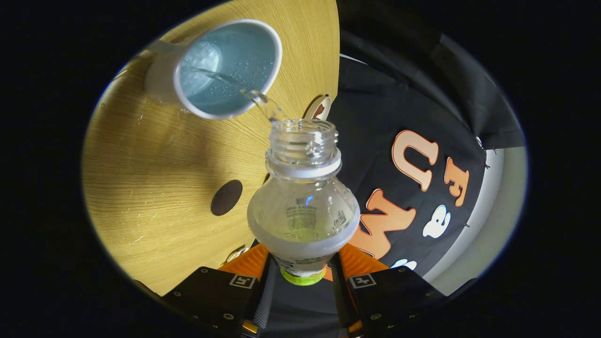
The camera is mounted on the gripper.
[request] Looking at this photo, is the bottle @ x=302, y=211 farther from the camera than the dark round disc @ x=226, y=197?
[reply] no
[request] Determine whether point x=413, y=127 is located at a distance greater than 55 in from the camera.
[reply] no
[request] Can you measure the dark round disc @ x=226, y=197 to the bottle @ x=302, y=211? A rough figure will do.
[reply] 29 cm
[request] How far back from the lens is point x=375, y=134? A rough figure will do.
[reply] 69 cm
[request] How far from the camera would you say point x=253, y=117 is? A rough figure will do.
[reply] 25 cm
